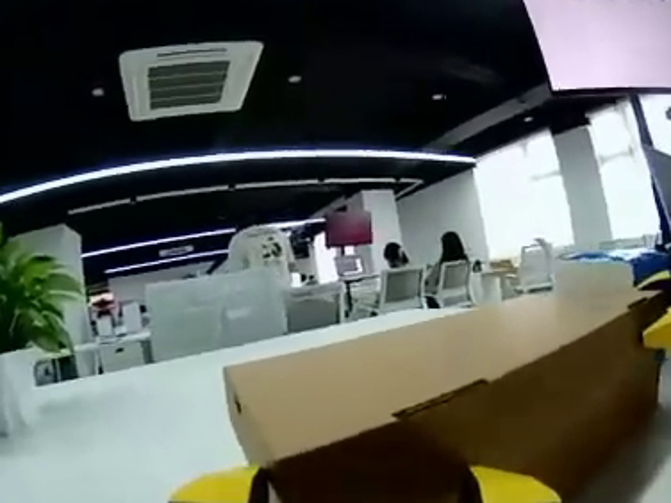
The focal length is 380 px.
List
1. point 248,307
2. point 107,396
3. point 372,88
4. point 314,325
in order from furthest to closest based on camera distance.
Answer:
1. point 372,88
2. point 314,325
3. point 248,307
4. point 107,396

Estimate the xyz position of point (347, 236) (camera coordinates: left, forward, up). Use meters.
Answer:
(-0.121, 3.925, 0.159)

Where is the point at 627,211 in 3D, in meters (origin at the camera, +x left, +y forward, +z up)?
(-3.575, 3.617, 0.657)

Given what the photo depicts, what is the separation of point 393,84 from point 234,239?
2.106 meters

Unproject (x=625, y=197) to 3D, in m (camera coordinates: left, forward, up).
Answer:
(-3.564, 3.632, 0.840)

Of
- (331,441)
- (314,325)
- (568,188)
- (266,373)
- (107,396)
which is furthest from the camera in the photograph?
(568,188)

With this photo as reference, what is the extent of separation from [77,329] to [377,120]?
4928mm

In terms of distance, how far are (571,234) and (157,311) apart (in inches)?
195.21

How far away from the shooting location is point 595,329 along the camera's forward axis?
0.155m

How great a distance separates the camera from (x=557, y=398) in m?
0.139

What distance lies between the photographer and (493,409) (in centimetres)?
12.1

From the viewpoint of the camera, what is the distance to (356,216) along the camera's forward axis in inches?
158.31

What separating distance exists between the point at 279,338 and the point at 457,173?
17.392 feet

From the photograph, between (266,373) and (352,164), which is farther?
(352,164)

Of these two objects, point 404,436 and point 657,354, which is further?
point 657,354

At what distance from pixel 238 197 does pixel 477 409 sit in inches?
234.78

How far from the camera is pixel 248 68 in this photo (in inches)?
96.18

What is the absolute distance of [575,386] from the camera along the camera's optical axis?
0.146 metres

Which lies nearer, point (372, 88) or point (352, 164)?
point (372, 88)

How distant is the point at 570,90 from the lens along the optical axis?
2.412 ft

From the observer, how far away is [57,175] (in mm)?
3181

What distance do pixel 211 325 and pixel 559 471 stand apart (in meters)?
1.157

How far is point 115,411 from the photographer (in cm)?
49.1
